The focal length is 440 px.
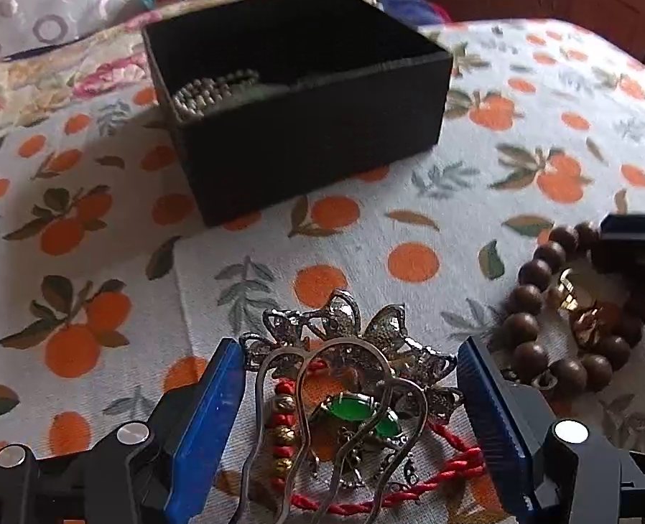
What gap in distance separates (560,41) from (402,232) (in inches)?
11.78

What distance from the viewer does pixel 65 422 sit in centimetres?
13.5

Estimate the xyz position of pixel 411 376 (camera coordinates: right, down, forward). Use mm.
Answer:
(26, 34, 127)

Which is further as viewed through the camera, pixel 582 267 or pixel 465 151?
pixel 465 151

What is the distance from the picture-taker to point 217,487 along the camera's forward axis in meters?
0.124

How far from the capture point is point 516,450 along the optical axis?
72 mm

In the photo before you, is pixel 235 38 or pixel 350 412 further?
pixel 235 38

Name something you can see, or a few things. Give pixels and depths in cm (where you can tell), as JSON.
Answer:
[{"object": "black box", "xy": [304, 106], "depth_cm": 16.6}, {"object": "red cord bracelet", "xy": [397, 494]}, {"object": "silver bead chain", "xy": [210, 95]}, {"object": "green stone", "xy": [354, 408], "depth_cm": 13.2}]

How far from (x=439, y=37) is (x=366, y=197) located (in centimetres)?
20.1

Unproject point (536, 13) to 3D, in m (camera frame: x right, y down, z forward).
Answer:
(0.724, -0.849, 1.210)

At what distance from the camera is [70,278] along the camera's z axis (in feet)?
0.575

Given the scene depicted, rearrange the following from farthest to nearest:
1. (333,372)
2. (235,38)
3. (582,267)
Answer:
(235,38) > (582,267) > (333,372)

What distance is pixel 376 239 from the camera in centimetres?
18.5

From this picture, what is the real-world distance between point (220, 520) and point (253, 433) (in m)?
0.032

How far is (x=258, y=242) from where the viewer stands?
0.612ft

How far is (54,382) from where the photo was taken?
0.145 metres

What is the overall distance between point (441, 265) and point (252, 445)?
0.101 meters

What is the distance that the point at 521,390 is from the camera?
89mm
